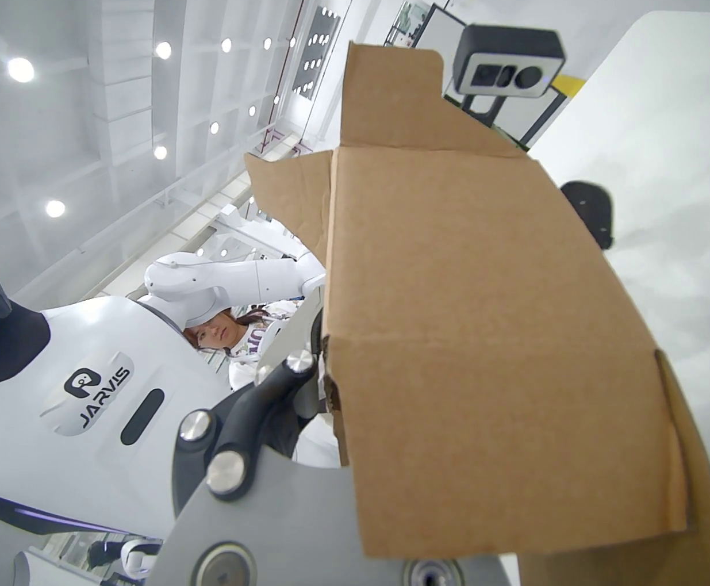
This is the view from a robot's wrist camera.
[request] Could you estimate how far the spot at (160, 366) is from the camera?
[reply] 0.35 metres
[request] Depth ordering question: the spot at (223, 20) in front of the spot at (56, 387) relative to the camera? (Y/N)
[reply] N
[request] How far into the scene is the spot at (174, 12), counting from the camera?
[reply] 3.28 metres
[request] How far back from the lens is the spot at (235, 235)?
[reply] 5.62 metres
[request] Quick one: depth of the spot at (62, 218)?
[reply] 3.42 metres
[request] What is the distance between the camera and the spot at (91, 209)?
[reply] 3.74 metres
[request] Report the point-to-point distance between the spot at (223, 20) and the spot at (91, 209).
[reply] 3.72 metres
